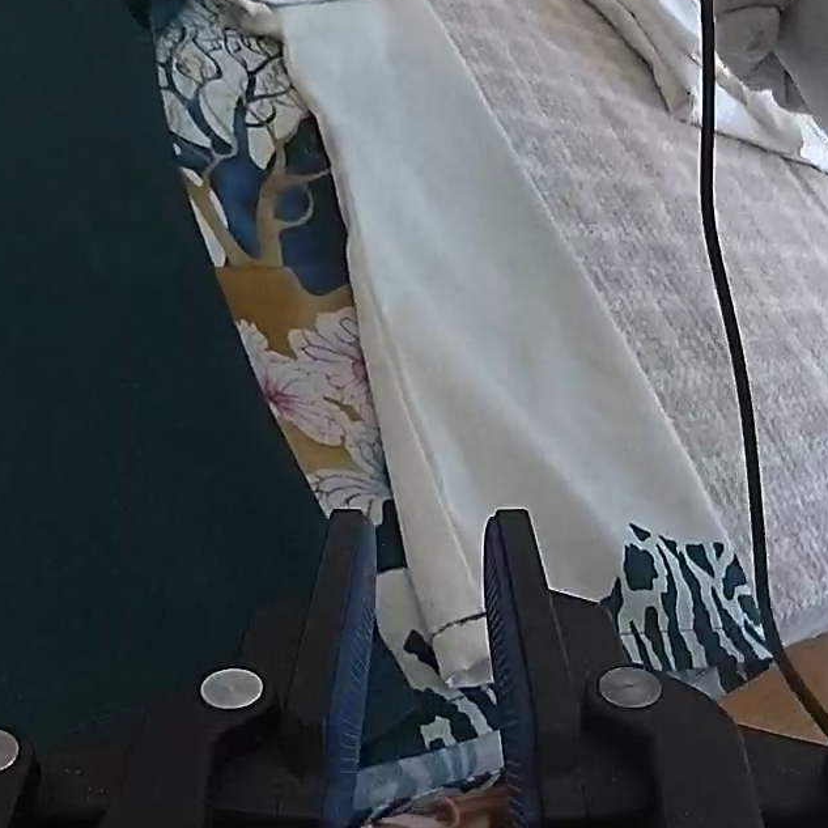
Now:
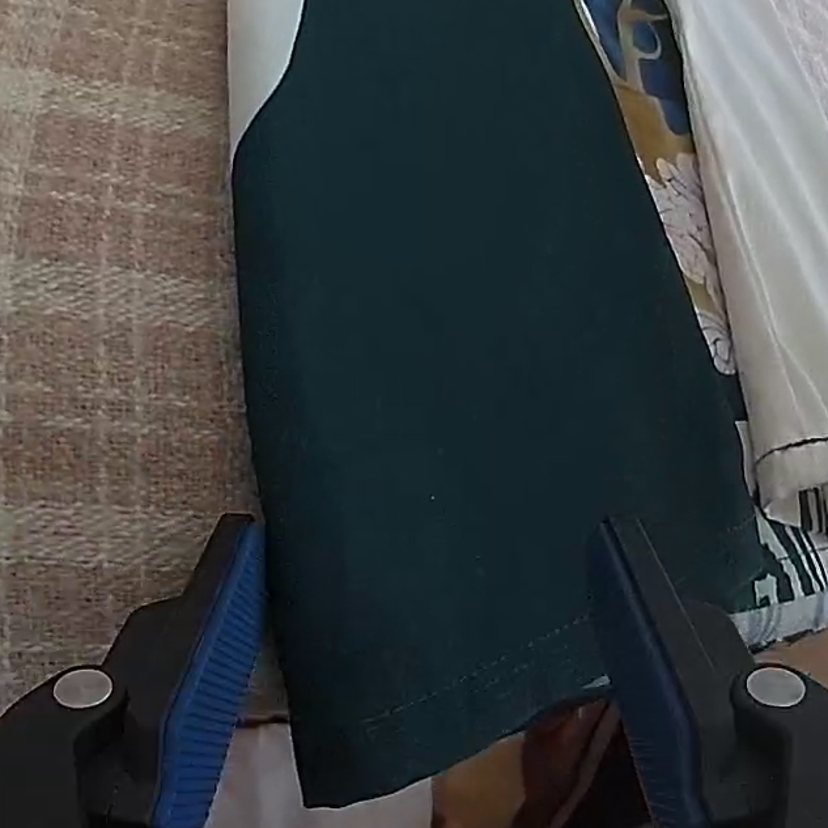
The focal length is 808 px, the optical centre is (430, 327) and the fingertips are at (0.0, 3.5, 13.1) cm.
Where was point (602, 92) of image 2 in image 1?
[207, 288]
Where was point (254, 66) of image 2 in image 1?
out of view
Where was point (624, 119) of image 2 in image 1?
[232, 308]
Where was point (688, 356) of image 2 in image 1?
[294, 529]
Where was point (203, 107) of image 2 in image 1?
out of view
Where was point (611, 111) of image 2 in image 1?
[215, 305]
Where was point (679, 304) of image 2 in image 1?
[285, 479]
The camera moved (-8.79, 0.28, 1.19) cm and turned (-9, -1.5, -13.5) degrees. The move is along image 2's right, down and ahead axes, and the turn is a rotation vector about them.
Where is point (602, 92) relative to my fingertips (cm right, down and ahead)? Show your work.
Same point in image 1: (207, 288)
Lens distortion: small
With the camera's turn undone = (207, 288) rotated by (9, 1.5, 13.5) degrees = (255, 111)
Disparity in x = 255 - 602 = -347 px
Pixels from centre = 255 - 430 = -175 px
Depth = (focal length × move right - pixels from centre × move ahead) / disparity = (808 × (-8.79) - (-175) × 1.19) / (-347) = (-7102.32 - (-208.25)) / (-347) = -6894.07 / (-347) = 19.9 cm
Right of the camera ≈ 4.4 cm
Down from the camera ≈ -6.1 cm
From the fingertips = (right, down, depth) - fingertips = (4.4, -6.1, 19.9) - (0.0, 3.5, 13.1) = (4.4, -9.6, 6.8) cm
Would closing now pinch that exact spot? no
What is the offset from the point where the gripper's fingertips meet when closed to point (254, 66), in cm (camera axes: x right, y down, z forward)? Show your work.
Same point in image 1: out of view, so can't triangulate
Depth by eye ≈ 14.1 cm
Right of the camera ≈ -3.3 cm
Down from the camera ≈ -4.8 cm
From the fingertips = (right, down, depth) - fingertips = (-3.3, -4.8, 14.1) - (0.0, 3.5, 13.1) = (-3.3, -8.3, 1.0) cm
Would closing now pinch that exact spot? no
